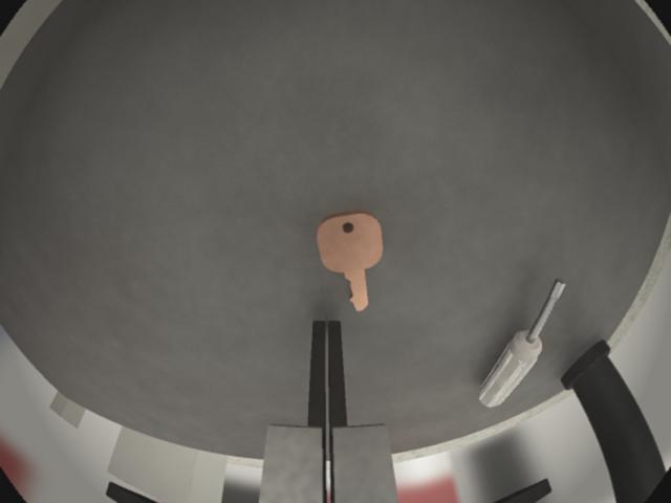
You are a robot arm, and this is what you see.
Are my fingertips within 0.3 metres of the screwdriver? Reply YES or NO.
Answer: YES
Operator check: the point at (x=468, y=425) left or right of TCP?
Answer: right
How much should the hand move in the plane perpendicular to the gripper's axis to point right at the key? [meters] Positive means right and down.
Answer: +0.010, -0.044
